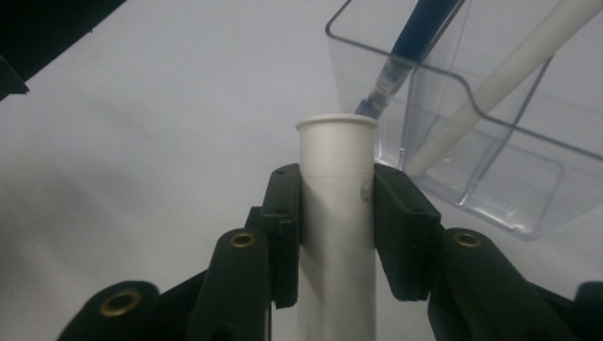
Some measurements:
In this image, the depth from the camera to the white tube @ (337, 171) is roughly 3.1 inches.
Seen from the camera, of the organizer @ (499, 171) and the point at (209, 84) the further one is the point at (209, 84).
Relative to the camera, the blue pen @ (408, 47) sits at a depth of 4.7 inches.
